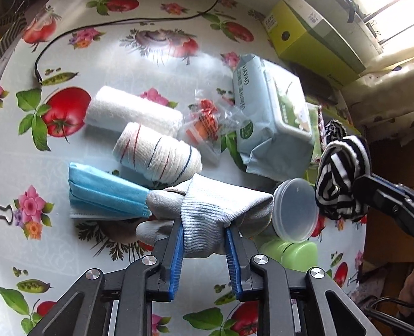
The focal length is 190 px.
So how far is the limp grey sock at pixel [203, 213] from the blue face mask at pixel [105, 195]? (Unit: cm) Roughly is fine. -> 9cm
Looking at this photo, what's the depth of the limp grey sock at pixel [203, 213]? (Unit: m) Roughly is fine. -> 0.11m
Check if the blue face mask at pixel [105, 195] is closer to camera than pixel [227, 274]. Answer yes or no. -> yes
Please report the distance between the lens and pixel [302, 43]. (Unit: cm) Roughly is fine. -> 29cm
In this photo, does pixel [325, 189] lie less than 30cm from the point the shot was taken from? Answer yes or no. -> yes
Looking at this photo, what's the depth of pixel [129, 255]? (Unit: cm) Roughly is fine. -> 16cm
